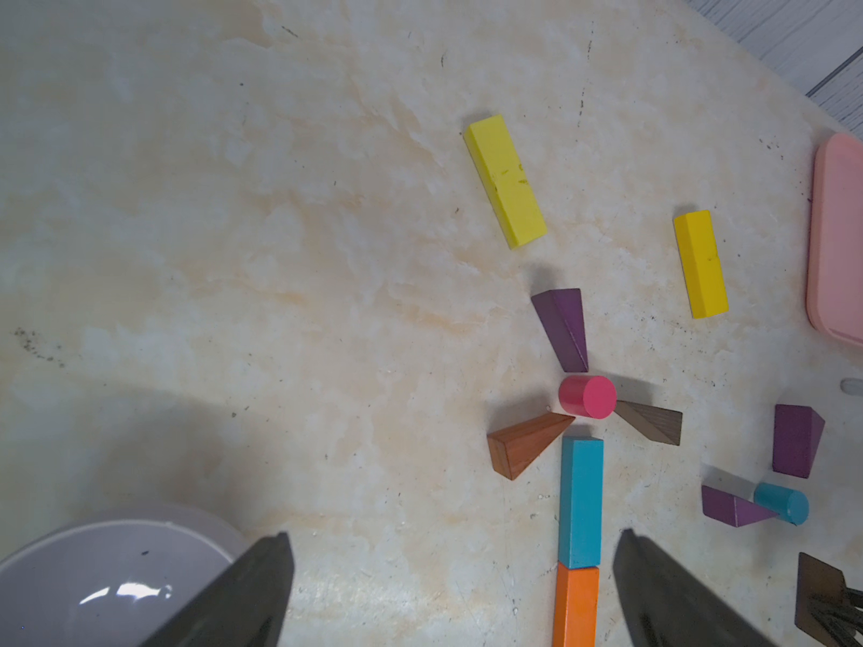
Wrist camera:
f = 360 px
Question: If the pink cylinder at 587,394 were pushed farther away from the gripper in the camera view, which side of the gripper would it end up on, left or right?
Answer: Right

Question: In a top-to-bottom list of what's in the photo, would the pink cylinder at 587,394 be placed ahead of the blue cylinder at 774,497?
Answer: Yes

Question: Reading the image from right to left, which do you come to first, the blue cylinder at 774,497 or the pink cylinder at 587,394?
Answer: The blue cylinder

